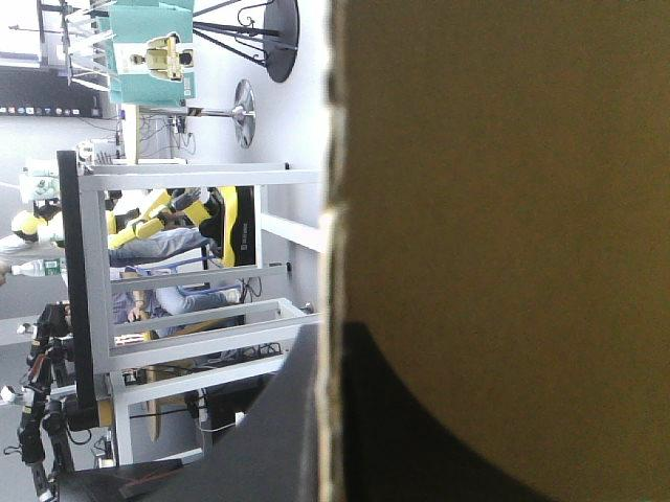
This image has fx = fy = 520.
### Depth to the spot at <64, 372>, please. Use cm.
172.5 centimeters.

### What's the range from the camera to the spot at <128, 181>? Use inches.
60.1 inches.

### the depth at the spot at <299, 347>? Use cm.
10.2 centimeters.

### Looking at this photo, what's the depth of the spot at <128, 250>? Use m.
3.287 meters.

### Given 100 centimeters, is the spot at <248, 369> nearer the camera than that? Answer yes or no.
No.

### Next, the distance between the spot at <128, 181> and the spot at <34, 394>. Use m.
0.671 meters.

